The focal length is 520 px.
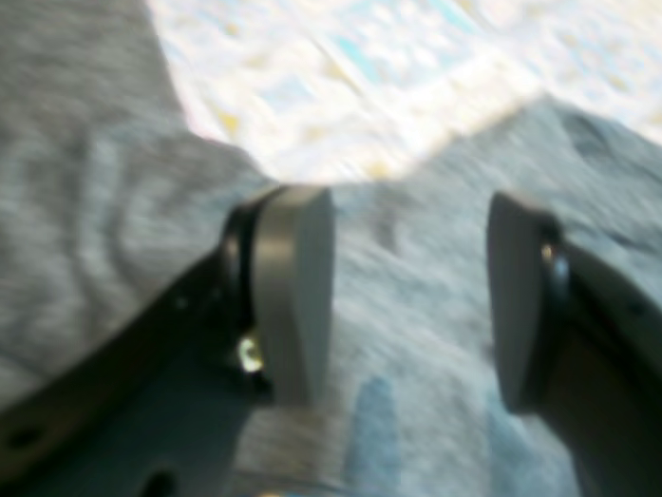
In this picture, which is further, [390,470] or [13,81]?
[13,81]

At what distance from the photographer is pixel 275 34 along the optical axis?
1.131 ft

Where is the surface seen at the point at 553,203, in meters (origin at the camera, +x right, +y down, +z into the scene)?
(0.117, -0.024, 0.262)

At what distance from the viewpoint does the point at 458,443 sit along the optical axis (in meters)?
0.21

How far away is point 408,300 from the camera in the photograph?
9.19 inches

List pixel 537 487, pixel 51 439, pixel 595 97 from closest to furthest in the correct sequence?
pixel 51 439
pixel 537 487
pixel 595 97

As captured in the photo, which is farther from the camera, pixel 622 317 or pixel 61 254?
pixel 61 254

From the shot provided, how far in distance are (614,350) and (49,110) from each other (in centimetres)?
34.2

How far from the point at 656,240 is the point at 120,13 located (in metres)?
0.35

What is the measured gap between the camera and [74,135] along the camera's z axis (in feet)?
1.04

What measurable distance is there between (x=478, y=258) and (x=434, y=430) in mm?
82

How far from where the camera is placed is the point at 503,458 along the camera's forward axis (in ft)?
0.67

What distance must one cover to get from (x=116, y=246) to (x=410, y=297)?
0.14 meters

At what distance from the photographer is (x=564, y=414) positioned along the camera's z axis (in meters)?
0.08

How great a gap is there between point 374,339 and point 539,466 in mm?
85

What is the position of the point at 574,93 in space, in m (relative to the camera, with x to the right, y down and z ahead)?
(0.150, -0.095, 0.304)

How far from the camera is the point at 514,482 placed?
19.9 cm

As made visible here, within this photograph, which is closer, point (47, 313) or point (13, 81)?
point (47, 313)

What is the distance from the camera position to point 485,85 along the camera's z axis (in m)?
0.31

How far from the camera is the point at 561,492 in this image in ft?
0.65

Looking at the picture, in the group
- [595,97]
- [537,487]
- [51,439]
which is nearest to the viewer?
[51,439]

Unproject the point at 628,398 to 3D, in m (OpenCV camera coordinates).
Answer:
(0.039, 0.020, 0.063)

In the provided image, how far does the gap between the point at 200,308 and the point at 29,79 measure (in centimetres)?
32.2
